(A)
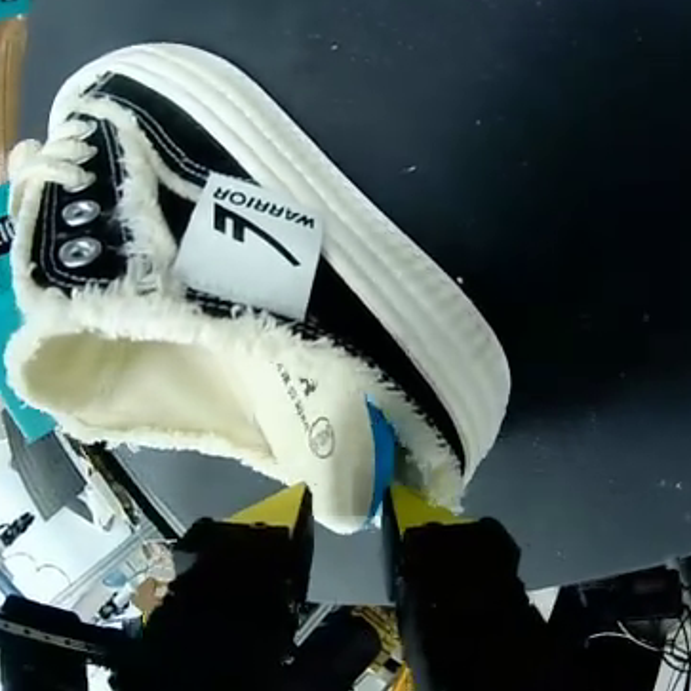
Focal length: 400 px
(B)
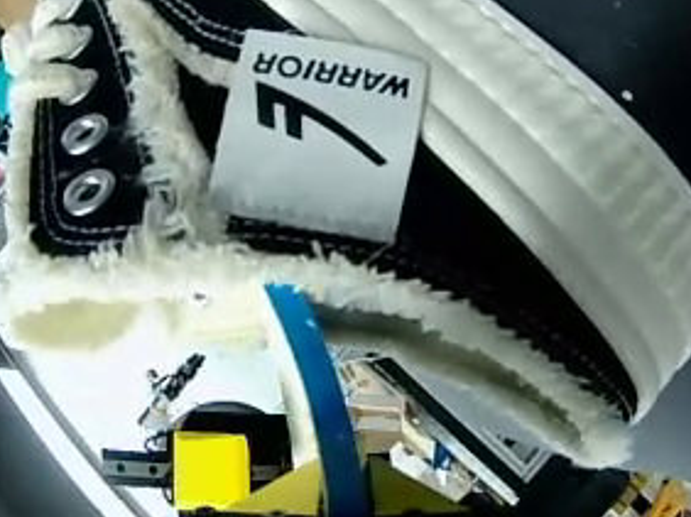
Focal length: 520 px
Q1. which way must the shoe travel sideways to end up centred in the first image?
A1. right

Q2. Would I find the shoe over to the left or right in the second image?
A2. right

